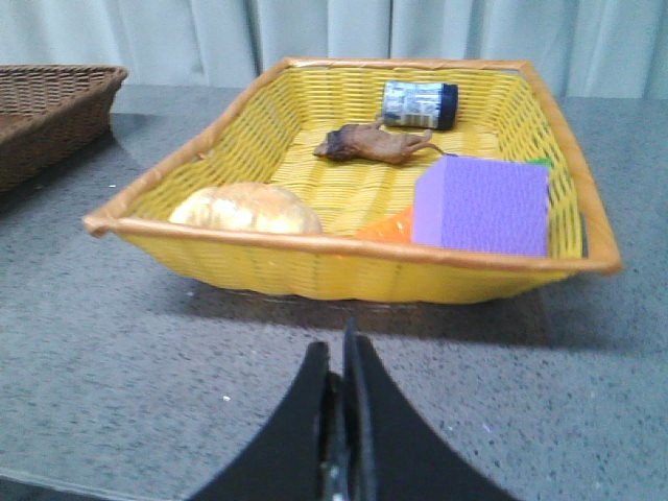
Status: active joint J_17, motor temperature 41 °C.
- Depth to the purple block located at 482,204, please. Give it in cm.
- 28.4 cm
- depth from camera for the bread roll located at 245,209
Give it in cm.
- 32.6 cm
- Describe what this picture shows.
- A yellow basket with a brown rim sits on a dark speckled surface, holding a purple block, a tan lumpy item, a brown rodent-like toy and a dark cylinder with a label, with gripper fingers in the foreground.
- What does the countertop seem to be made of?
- Speckled stone, or something like it
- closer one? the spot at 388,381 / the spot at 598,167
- The spot at 388,381
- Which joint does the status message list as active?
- J_17
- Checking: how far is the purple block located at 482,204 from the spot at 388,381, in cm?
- 21.0 cm
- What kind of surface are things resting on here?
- They are on a dark grey, speckled countertop.
